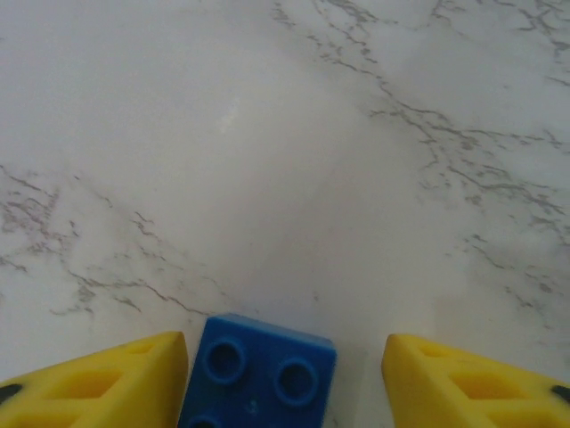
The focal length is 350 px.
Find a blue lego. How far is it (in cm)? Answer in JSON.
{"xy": [254, 374], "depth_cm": 8.1}
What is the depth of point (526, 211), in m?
0.10
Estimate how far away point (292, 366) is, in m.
0.08
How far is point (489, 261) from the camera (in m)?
0.10
